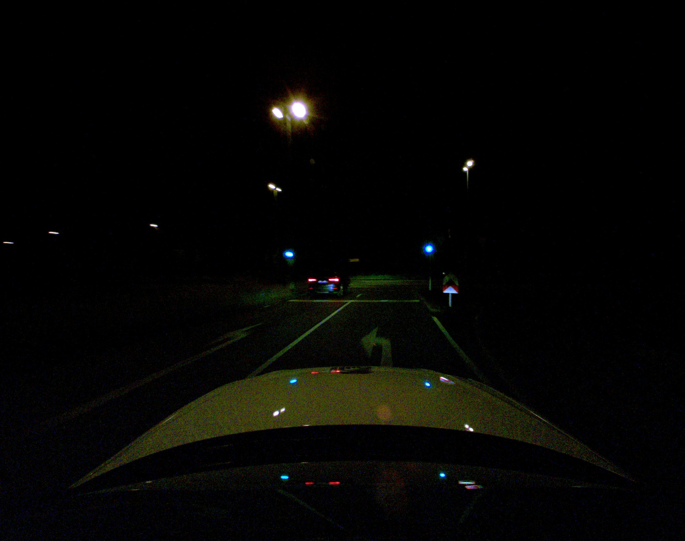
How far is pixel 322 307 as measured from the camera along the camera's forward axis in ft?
34.0

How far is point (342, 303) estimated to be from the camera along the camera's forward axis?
451 inches

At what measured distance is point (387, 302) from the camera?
37.8ft

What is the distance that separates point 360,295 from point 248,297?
6.33m

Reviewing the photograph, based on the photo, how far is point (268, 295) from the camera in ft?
35.9

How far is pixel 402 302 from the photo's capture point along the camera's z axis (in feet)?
37.7

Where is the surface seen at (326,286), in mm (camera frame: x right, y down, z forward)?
(-1106, 899, 13437)

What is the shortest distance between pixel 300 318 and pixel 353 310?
2.21 m

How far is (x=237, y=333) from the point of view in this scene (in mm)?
6076

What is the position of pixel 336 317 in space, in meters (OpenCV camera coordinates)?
(-0.34, 1.52, 8.21)

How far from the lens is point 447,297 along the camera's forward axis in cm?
1163

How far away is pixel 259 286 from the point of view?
11308 millimetres

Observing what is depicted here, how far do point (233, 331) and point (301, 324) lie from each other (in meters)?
1.73

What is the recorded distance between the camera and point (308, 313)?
8.87 m

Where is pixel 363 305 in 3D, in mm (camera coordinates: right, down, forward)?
(704, 1521, 10902)
